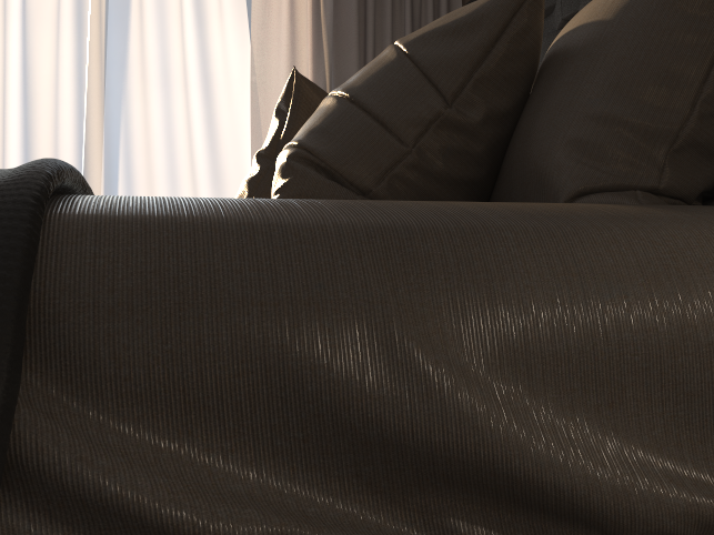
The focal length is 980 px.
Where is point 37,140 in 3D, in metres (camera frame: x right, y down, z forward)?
(-1.21, -0.49, 3.92)

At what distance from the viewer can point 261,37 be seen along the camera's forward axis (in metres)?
4.26

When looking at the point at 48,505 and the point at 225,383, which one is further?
the point at 225,383

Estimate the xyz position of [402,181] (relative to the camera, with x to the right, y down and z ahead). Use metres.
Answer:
(0.07, -0.13, 1.47)

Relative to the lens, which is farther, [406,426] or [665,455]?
[665,455]

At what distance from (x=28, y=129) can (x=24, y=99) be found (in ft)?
0.42

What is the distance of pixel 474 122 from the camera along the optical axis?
1.45 metres

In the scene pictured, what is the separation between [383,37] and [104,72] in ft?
3.98

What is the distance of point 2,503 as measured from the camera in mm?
696

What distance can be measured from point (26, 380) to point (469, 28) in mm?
941

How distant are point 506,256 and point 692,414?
0.67 feet

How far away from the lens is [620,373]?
79 centimetres

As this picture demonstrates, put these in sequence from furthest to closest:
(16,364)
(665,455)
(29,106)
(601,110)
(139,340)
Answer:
1. (29,106)
2. (601,110)
3. (665,455)
4. (139,340)
5. (16,364)

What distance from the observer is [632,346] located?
2.60 ft

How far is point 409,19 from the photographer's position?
14.6 ft

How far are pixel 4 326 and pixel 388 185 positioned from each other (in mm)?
837

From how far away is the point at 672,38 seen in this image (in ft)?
4.25

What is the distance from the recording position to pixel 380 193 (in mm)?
1457

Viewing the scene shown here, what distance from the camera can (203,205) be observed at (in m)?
0.86

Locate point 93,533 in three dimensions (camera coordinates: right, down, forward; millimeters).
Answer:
(-175, 179, 701)

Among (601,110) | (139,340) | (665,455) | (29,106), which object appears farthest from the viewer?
(29,106)

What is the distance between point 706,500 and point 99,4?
376 cm

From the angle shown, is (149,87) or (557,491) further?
(149,87)
